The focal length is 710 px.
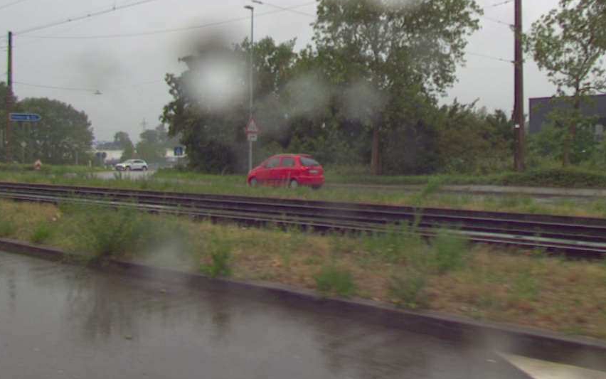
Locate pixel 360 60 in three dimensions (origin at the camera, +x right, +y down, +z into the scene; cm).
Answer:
(320, -685, 3810)

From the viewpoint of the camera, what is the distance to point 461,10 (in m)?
38.9

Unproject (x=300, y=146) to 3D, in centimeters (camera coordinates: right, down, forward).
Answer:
(-14, -310, 5143)

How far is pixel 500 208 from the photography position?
15056 mm

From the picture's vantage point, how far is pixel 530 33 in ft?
98.6

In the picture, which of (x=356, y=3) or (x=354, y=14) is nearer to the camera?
(x=354, y=14)

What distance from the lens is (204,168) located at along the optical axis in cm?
6200

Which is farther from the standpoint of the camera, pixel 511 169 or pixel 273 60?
pixel 273 60

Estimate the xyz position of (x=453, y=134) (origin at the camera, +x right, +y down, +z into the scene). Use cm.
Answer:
(851, -305, 3953)

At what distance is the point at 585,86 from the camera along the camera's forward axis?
28785 mm

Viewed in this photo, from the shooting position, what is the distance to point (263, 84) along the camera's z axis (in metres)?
56.4

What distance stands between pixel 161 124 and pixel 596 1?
49.4 meters

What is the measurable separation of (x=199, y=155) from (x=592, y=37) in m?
38.7

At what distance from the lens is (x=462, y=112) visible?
46557mm

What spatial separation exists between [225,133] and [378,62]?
23.3m

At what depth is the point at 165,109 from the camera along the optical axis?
6946 centimetres

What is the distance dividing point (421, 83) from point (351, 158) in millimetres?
12656

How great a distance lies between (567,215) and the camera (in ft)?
46.3

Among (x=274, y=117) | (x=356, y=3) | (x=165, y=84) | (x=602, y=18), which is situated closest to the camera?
(x=602, y=18)

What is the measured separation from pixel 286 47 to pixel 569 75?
3668 centimetres

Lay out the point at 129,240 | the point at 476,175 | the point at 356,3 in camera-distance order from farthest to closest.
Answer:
the point at 356,3 → the point at 476,175 → the point at 129,240

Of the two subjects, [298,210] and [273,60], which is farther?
[273,60]

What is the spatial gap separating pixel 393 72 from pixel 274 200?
18.7 metres
